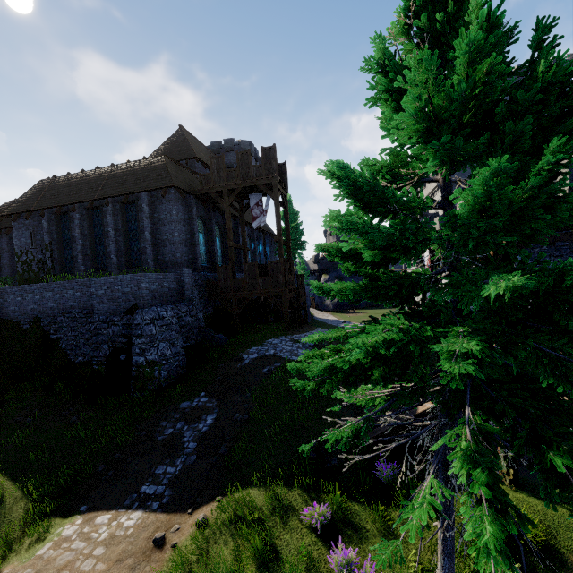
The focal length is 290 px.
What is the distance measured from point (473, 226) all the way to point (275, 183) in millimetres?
18477

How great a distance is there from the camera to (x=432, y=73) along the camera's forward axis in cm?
313

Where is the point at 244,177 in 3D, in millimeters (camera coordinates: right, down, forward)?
(-3018, -7884, 20766)

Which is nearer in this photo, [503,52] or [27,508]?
[503,52]

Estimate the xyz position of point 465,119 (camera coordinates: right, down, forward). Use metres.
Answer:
(2.21, -2.06, 3.54)

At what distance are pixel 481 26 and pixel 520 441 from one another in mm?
4621

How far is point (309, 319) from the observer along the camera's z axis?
43.2 meters

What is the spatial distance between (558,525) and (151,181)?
24291 mm

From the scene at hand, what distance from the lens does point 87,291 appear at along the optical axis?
647 inches

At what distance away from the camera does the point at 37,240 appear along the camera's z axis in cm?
2289

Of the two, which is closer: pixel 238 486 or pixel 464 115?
pixel 464 115

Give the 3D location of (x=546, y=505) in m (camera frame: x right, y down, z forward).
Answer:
(2.95, 2.48, 3.25)

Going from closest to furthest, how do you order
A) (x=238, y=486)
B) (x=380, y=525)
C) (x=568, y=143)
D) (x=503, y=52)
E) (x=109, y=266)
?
(x=568, y=143) < (x=503, y=52) < (x=380, y=525) < (x=238, y=486) < (x=109, y=266)

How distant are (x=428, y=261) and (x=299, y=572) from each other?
10539mm

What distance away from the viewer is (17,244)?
23359 millimetres

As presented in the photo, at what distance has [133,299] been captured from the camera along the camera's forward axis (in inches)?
616

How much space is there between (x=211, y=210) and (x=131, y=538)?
21.7 m

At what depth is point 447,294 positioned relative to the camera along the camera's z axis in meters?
3.60

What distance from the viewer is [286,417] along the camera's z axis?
34.1 feet

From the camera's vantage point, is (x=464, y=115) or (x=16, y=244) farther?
(x=16, y=244)

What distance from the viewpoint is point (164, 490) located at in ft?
29.1

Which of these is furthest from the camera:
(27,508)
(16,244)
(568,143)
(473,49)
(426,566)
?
(16,244)

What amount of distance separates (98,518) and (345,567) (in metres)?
7.12
